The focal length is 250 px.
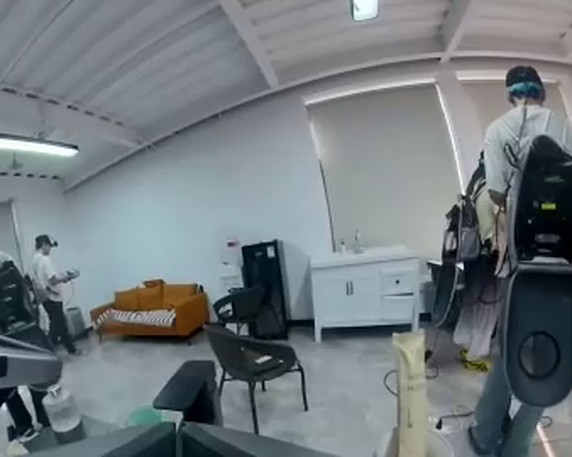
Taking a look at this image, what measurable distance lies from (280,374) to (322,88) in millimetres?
2969

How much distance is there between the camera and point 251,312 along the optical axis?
2282 mm

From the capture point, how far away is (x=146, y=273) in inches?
125.82

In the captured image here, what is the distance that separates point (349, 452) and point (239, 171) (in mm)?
2845

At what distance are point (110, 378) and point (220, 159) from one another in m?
2.751

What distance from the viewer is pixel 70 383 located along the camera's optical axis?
1510mm

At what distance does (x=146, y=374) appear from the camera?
180.5 cm

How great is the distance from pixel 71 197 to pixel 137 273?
6.382 feet

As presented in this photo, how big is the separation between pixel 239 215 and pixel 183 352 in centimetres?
170.9

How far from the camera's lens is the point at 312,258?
2.876 metres

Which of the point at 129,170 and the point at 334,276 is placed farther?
the point at 129,170

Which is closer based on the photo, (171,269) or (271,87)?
(271,87)

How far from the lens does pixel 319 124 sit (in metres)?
3.077

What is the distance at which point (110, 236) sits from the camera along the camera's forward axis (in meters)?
3.281

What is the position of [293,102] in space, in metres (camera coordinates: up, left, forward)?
(1.434, -0.146, 3.047)

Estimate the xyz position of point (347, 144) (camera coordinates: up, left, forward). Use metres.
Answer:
(0.920, -0.697, 3.040)

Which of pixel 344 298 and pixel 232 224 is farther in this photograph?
pixel 232 224

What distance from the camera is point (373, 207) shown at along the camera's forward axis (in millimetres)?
2994

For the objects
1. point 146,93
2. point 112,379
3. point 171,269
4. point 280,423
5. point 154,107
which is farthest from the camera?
point 171,269

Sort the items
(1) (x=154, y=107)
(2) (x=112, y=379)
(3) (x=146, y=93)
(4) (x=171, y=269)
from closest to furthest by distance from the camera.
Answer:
(2) (x=112, y=379), (3) (x=146, y=93), (1) (x=154, y=107), (4) (x=171, y=269)

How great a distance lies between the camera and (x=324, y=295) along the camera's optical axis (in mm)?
2478

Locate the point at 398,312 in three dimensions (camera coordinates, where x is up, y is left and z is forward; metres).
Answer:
(-0.711, -1.074, 2.385)

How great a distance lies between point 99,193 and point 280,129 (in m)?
2.796
